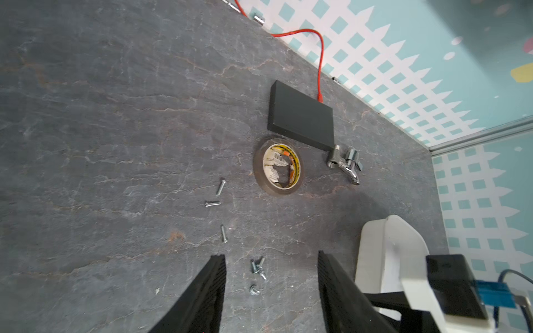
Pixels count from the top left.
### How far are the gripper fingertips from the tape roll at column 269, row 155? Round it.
0.26 m

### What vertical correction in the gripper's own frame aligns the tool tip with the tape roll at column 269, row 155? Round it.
0.06 m down

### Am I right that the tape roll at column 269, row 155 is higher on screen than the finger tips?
yes

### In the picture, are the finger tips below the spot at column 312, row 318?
no

